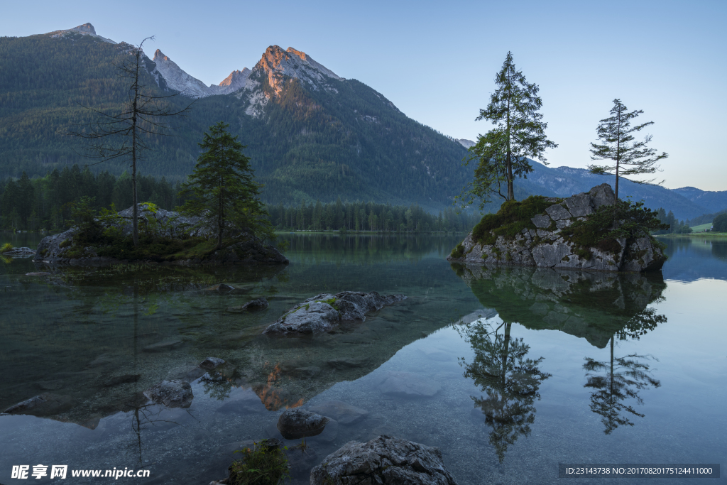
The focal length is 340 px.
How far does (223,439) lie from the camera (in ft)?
14.8

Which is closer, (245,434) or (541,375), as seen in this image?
(245,434)

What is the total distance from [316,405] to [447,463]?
7.52ft

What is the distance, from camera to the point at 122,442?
435cm

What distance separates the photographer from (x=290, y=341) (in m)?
9.09

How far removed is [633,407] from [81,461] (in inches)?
311

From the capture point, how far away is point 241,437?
4566mm

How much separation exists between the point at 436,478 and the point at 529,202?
32286mm

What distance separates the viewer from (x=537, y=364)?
24.3 feet

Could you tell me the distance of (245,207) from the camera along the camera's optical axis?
2848 centimetres

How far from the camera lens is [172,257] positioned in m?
27.9

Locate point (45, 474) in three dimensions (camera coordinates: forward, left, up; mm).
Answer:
(3736, 3517, -2570)

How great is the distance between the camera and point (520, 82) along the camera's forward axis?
33.2 metres

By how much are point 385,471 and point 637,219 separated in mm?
30384

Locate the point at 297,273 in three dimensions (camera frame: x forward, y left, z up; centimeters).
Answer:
(2348, 462, -212)

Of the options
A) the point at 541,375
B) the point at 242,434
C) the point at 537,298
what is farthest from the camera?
the point at 537,298

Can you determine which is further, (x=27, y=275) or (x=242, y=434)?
(x=27, y=275)

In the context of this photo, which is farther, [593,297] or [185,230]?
[185,230]

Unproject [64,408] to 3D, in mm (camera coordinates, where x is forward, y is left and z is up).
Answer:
(5223, 4620, -2571)

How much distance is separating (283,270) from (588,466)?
22.1 m

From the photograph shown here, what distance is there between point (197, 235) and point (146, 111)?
37.8 feet

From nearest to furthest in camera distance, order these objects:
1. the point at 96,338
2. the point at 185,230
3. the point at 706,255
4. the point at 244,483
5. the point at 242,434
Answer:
the point at 244,483 → the point at 242,434 → the point at 96,338 → the point at 185,230 → the point at 706,255

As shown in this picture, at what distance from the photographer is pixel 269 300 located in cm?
1416
